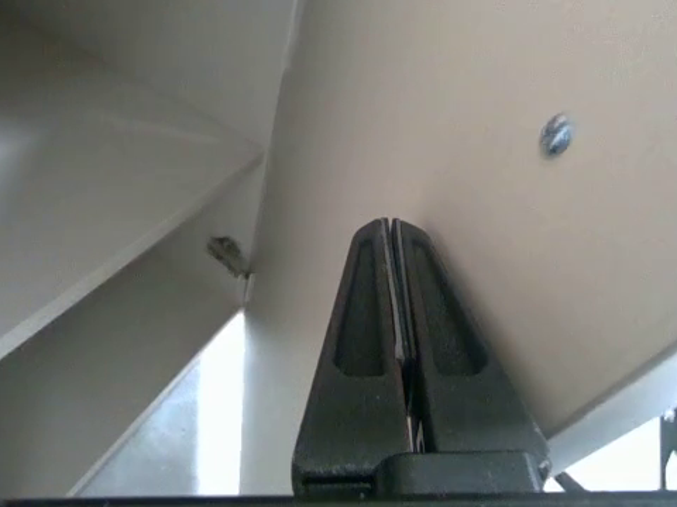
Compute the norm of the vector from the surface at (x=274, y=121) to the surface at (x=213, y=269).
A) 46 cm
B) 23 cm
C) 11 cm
B) 23 cm
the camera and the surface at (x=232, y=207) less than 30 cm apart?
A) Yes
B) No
B) No
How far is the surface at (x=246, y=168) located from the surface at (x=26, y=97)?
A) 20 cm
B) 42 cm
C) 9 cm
A) 20 cm
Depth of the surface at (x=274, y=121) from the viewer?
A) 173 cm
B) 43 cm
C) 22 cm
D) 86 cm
B) 43 cm
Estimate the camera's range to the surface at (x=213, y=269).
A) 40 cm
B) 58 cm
B) 58 cm
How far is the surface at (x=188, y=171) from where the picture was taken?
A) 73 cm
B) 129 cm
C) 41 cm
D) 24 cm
C) 41 cm
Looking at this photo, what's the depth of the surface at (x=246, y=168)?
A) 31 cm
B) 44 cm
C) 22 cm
B) 44 cm
